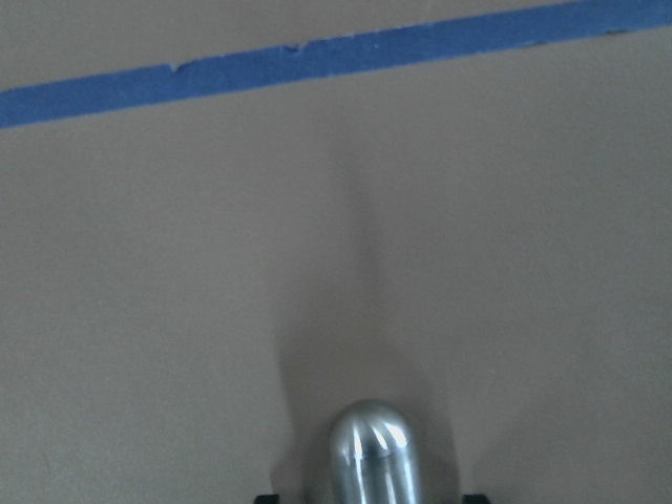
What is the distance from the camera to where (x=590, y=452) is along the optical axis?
15.4 cm

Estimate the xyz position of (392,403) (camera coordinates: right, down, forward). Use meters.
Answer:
(0.017, 0.045, 0.149)

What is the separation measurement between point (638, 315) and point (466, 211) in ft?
0.205

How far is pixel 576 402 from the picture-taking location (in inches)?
5.95

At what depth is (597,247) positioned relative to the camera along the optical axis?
0.143 meters

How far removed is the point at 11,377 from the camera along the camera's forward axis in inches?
5.66

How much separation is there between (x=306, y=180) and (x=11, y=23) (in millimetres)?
87

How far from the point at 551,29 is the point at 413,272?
76 millimetres

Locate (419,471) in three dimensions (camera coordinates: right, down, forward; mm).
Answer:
(26, 68, 152)

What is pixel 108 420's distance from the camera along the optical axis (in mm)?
147

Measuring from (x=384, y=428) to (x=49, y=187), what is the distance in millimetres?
117

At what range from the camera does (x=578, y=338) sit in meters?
0.148

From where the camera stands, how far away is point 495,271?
0.470ft

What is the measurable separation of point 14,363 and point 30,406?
0.014 metres

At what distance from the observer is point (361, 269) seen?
14.2cm

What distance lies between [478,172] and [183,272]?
89mm

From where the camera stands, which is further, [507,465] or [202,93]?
[507,465]

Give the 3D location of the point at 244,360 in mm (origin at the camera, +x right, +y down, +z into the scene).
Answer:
(-27, 31, 145)

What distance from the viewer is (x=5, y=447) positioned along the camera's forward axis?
148 mm
